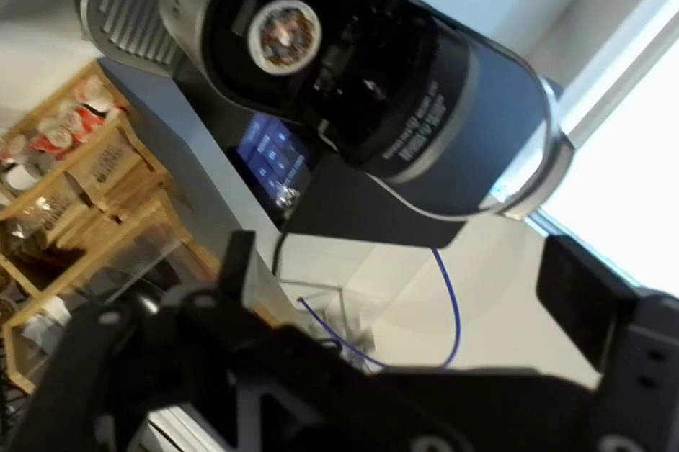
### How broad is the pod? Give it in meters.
around 0.051 metres

